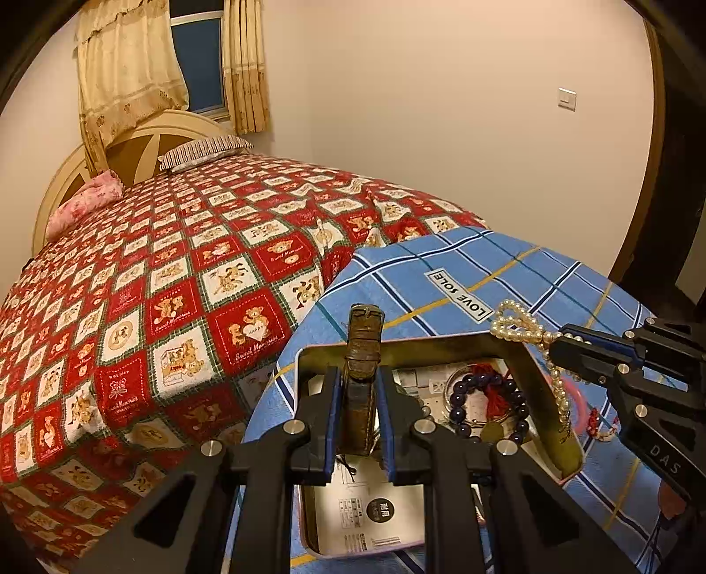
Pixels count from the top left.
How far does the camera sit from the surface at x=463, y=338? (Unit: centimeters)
21.8
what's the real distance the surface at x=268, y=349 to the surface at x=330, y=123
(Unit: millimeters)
2155
